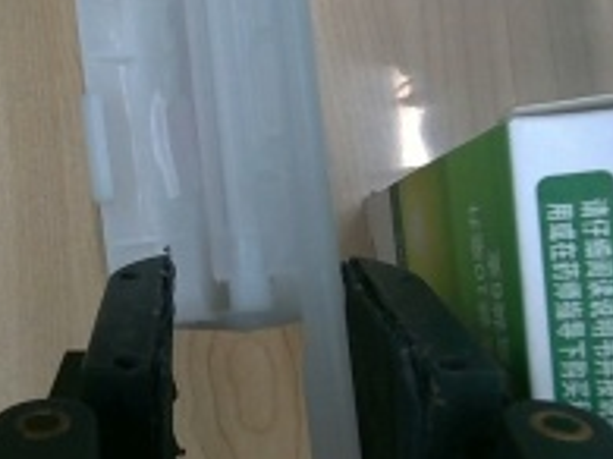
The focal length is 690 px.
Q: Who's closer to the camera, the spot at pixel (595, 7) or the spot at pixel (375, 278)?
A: spot at pixel (375, 278)
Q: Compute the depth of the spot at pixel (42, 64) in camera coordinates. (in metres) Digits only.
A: 0.173
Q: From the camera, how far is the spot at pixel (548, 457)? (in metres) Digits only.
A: 0.063
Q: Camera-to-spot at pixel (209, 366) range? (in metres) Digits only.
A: 0.171
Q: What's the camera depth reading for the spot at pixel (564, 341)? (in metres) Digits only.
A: 0.082
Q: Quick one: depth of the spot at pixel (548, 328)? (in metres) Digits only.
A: 0.082
